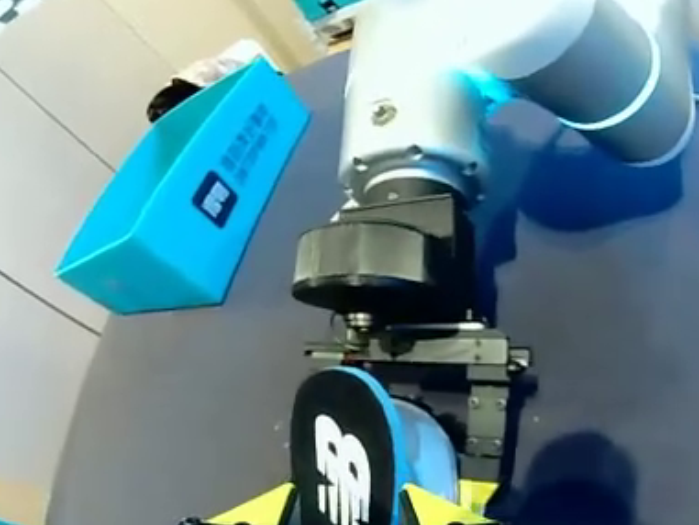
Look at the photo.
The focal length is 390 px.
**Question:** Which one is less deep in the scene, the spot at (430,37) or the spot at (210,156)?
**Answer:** spot at (430,37)

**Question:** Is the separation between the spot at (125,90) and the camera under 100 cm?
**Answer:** nope

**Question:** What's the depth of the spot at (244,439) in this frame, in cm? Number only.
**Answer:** 30.5

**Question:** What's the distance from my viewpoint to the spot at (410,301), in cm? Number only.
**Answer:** 16.6

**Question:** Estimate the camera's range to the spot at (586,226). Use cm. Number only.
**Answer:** 27.3

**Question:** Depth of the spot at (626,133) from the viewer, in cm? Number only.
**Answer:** 19.0

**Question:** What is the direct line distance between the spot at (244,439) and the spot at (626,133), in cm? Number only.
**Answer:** 37.7

